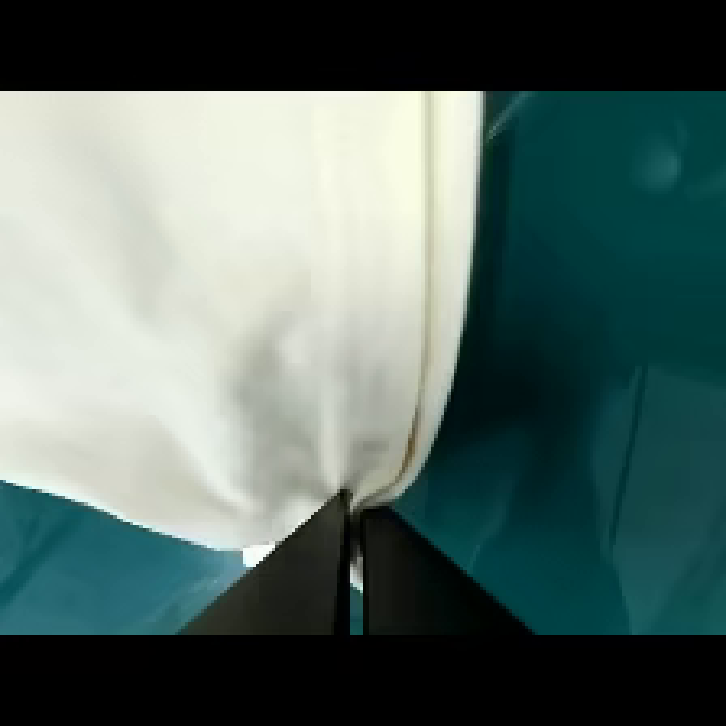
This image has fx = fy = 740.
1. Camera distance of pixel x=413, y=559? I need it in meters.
approximately 0.130 meters
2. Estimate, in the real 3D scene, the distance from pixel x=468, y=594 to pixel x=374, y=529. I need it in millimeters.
approximately 30 millimeters
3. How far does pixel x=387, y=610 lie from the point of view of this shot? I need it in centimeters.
approximately 11.8 centimeters
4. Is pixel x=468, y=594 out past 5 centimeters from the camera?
yes
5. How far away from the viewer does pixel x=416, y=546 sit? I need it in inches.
approximately 5.3 inches
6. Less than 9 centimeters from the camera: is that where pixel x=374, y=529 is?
no
